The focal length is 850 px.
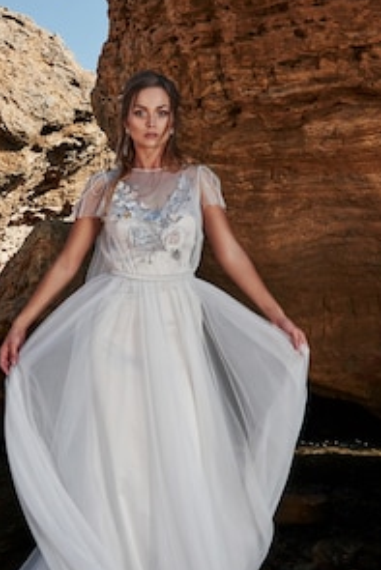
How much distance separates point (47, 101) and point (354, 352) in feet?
15.3

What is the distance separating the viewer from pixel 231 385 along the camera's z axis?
429cm

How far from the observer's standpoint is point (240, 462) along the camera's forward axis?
4138 millimetres

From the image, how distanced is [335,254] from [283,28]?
1359 millimetres

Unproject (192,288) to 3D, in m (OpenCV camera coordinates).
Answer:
(0.01, 0.02, 4.24)

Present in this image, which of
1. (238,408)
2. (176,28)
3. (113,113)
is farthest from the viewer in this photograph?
(113,113)

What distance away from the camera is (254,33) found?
477cm

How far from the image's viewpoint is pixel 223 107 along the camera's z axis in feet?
16.6

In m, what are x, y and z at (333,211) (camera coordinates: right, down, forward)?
(0.83, -0.43, 5.00)

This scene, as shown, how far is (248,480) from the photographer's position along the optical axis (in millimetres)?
4090

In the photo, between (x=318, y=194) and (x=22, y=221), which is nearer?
(x=318, y=194)

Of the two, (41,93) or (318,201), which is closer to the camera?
(318,201)

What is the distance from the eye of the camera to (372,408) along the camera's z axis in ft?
18.6

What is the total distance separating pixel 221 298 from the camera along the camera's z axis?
4320 mm

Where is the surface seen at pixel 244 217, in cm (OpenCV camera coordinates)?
(33, -42, 523)

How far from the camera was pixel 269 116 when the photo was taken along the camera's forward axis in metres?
4.91

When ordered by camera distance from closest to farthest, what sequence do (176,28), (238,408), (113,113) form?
(238,408) < (176,28) < (113,113)

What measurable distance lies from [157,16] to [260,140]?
1083mm

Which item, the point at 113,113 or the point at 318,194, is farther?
the point at 113,113

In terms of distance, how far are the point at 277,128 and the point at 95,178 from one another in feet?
3.86

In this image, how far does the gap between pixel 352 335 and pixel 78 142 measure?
182 inches

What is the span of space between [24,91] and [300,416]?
548 centimetres

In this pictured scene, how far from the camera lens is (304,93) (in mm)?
4743
